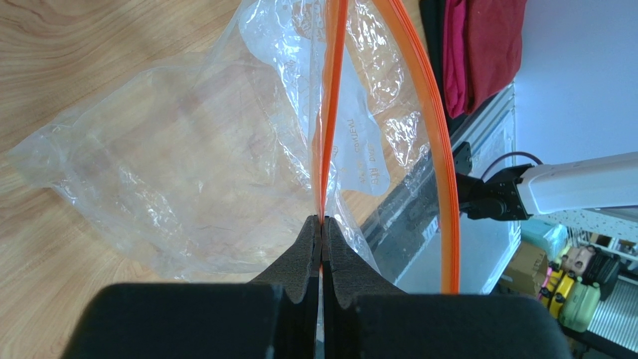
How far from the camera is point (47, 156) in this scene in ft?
0.708

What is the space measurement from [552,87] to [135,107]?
73.6cm

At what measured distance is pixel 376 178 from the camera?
0.456 metres

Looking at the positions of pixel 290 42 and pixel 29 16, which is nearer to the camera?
pixel 29 16

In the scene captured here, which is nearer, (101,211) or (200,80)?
(101,211)

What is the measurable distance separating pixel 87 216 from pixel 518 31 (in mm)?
667

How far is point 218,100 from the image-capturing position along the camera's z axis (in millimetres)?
283

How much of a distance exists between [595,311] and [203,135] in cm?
415.5

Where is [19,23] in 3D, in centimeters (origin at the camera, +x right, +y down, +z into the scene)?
(-18.2, -9.5, 19.2)

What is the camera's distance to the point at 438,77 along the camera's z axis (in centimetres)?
48.3

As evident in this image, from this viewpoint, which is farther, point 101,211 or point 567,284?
point 567,284

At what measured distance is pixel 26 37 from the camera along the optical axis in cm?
19.6

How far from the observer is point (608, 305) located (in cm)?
313.1

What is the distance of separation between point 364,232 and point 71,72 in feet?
1.227

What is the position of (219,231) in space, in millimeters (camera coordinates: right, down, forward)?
(-102, 47, 316)

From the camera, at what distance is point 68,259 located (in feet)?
0.782

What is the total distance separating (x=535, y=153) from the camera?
76.0cm
